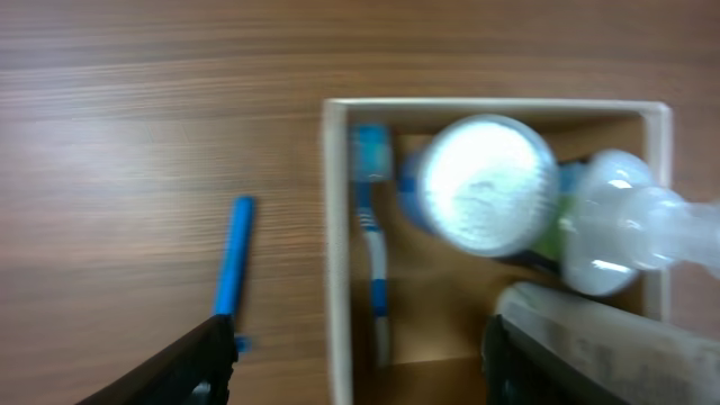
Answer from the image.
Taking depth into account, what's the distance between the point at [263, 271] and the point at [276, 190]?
6.1 cm
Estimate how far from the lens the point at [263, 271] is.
27.1 cm
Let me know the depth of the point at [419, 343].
28.9 cm
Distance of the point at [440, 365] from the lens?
28.5 cm
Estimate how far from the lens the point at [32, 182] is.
24.7 cm
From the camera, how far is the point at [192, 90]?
26.0 cm
